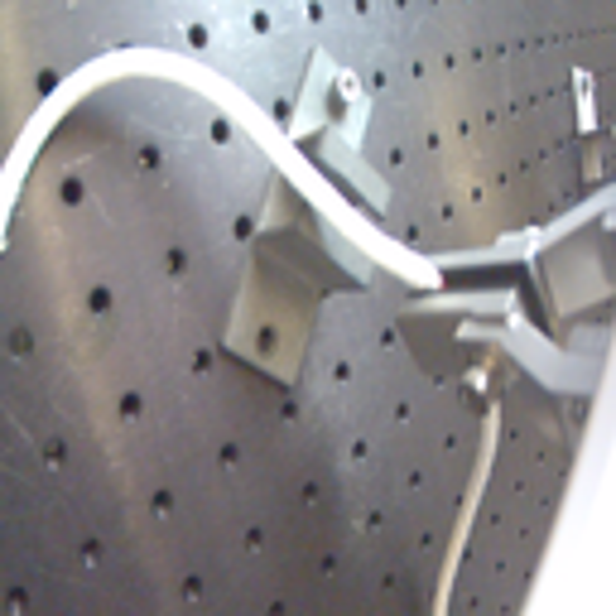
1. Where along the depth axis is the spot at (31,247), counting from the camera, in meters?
About 0.122 meters.
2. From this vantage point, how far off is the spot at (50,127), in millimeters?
About 120 millimeters.
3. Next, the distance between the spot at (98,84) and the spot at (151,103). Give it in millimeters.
About 20 millimeters.
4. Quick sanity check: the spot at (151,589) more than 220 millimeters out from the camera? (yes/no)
No.
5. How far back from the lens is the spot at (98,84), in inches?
About 4.9 inches.
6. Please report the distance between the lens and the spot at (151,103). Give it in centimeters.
About 14.1 centimeters.
